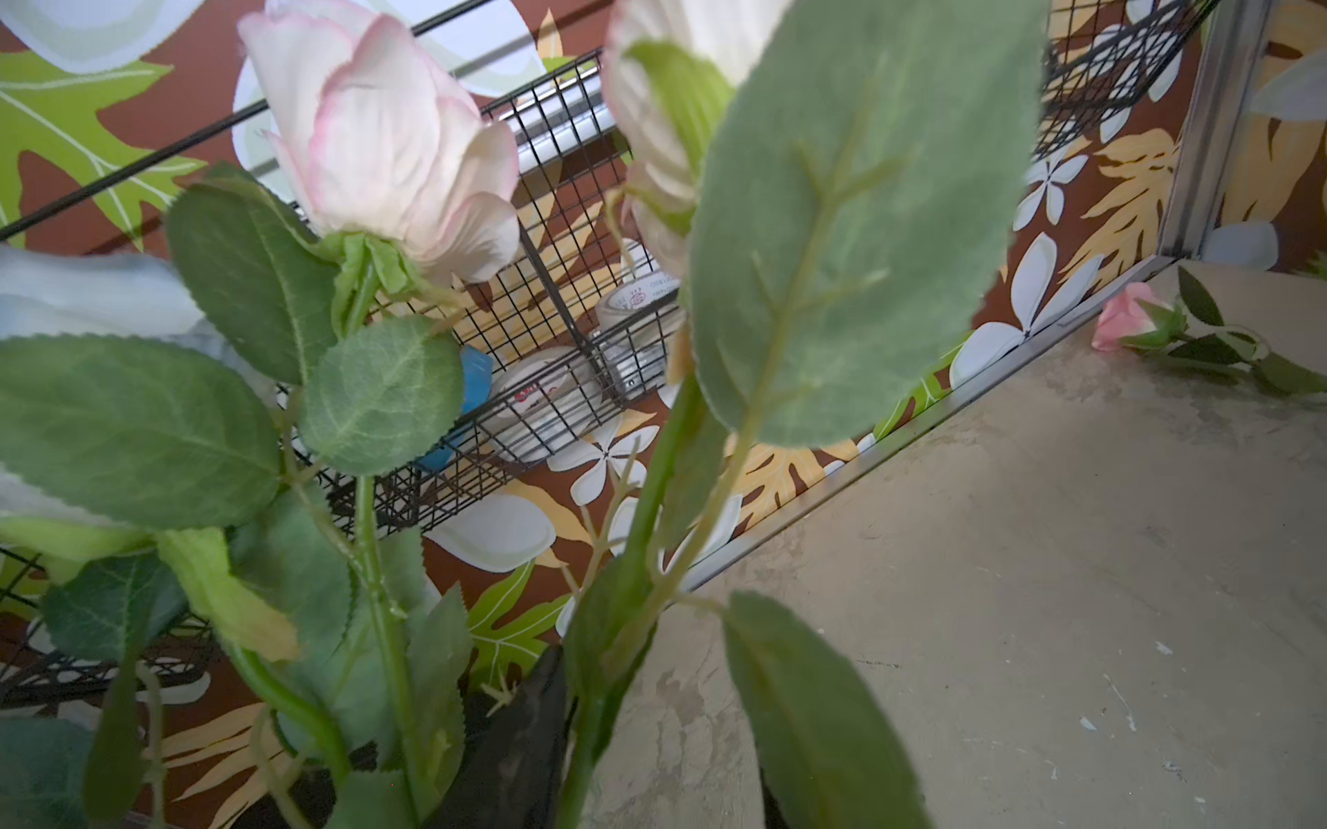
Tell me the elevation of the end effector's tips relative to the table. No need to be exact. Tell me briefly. The fingertips are 12 inches off the table.
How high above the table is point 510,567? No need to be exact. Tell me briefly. Measured up from the table, point 510,567 is at 4 inches.
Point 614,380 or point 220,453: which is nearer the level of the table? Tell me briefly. Of point 614,380 and point 220,453, point 614,380 is lower.
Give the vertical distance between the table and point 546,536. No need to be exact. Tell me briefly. Relative to the table, the height of point 546,536 is 5 inches.
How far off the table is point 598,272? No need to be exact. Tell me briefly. Relative to the table, the height of point 598,272 is 11 inches.
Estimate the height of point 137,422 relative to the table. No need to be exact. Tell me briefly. Point 137,422 is 15 inches above the table.
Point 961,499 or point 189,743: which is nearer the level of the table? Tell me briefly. Of point 961,499 and point 189,743, point 961,499 is lower.
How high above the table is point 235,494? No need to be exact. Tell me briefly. Relative to the table, the height of point 235,494 is 14 inches.
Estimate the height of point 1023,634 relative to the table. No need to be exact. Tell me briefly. Point 1023,634 is 0 inches above the table.
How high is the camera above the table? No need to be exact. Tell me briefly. The camera is 15 inches above the table.
